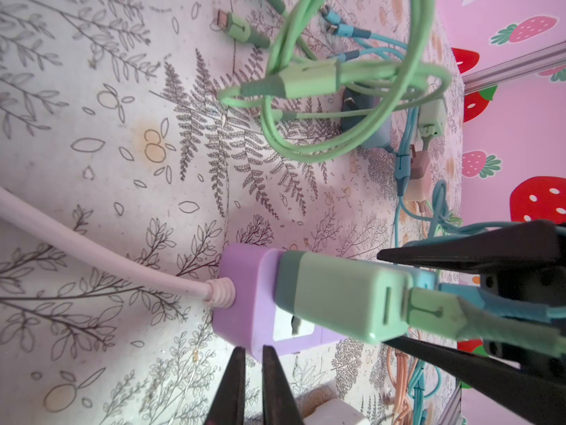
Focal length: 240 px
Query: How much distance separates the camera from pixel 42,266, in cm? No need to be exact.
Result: roughly 7 cm
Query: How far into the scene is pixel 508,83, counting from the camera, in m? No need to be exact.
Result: roughly 0.68 m
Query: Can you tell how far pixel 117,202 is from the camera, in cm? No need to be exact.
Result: roughly 9 cm
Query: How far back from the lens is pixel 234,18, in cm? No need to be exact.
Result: roughly 13 cm
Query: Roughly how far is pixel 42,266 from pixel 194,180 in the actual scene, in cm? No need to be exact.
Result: roughly 7 cm
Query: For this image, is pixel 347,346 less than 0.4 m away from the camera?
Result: yes
